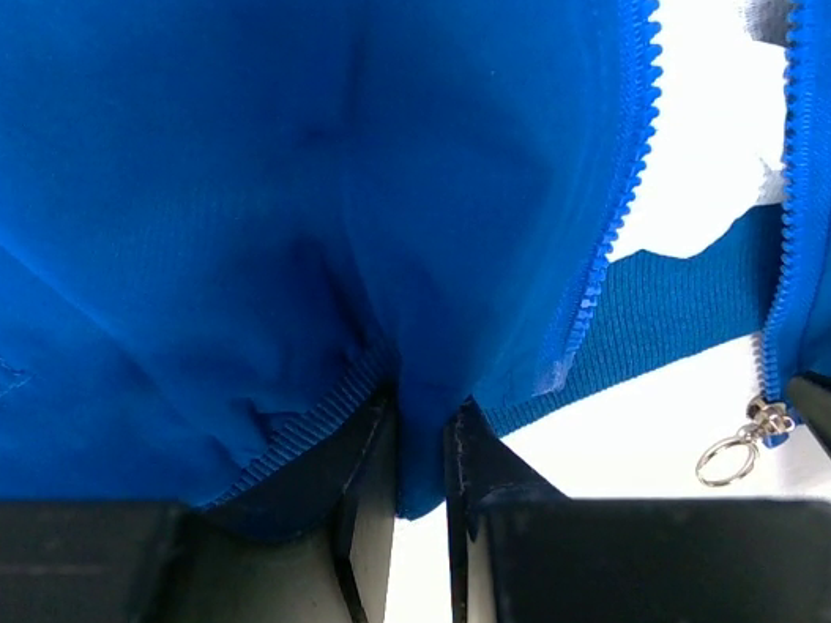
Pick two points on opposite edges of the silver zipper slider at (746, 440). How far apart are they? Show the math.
True span ≈ 3.6 cm
Edges: (703, 484), (783, 404)
Span in pixels = sqrt((783 - 703)^2 + (484 - 404)^2) = 113 px
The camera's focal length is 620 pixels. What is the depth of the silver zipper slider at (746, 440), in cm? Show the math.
Distance from the camera = focal length * true span / span in pixels = 620 * 3.6 / 113 = 19.8 cm
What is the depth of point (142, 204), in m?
0.111
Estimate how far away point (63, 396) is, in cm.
13.3
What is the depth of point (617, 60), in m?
0.116
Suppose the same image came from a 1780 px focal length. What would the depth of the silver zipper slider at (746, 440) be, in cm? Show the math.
Distance from the camera = focal length * true span / span in pixels = 1780 * 3.6 / 113 = 56.7 cm
